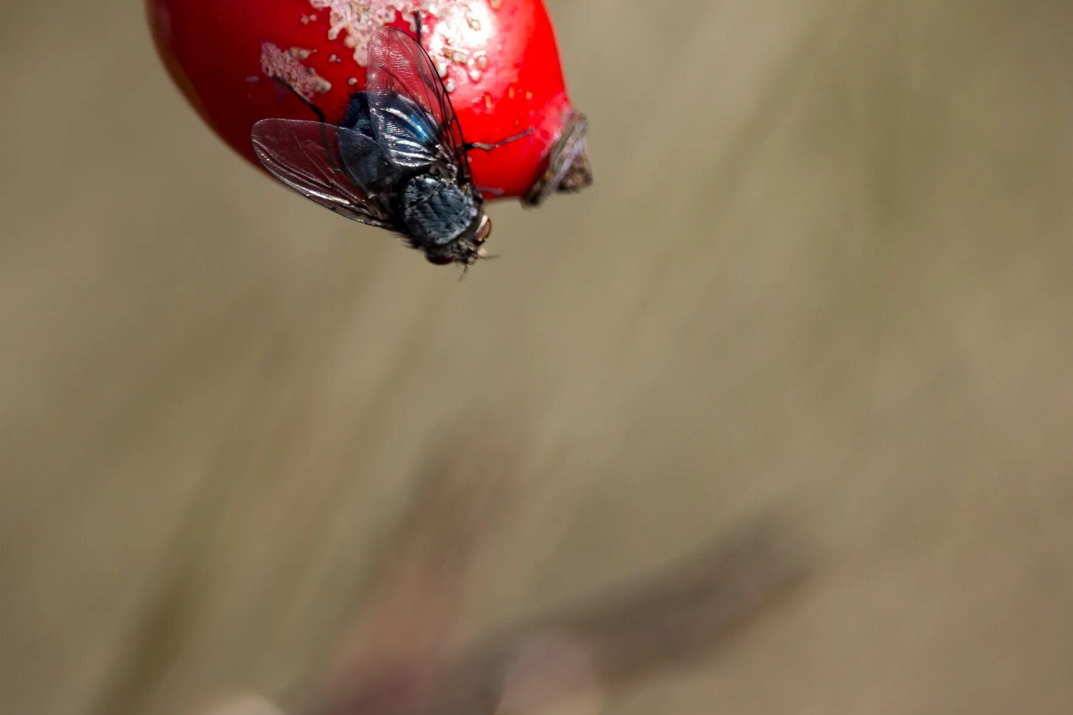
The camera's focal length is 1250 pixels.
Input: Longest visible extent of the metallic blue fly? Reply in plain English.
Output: Maybe 1.0 cm.
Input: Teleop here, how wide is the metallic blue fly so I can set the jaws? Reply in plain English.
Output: Roughly 0.7 cm.
